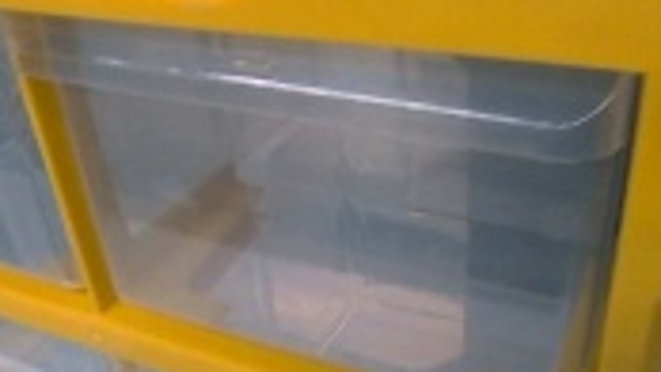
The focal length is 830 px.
The difference in camera distance, the surface at (32, 301) minus the surface at (476, 271), is 0.067 meters.
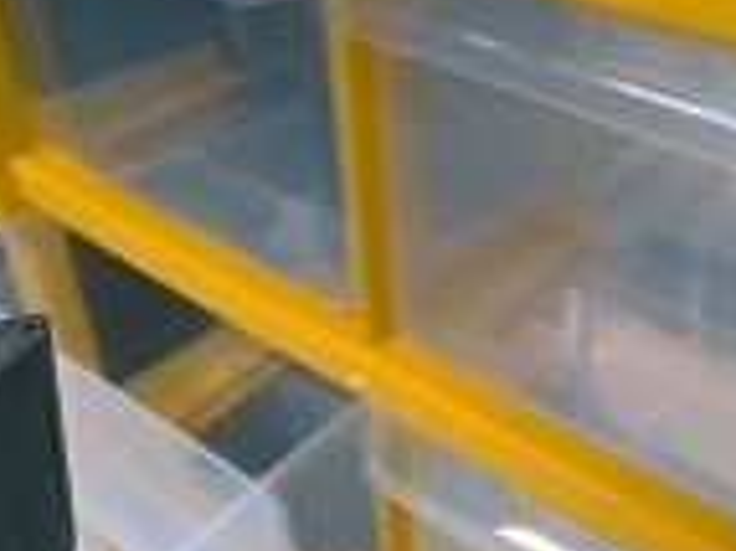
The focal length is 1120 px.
The difference in camera distance, the surface at (136, 198) minus the surface at (640, 481), is 0.084 meters.
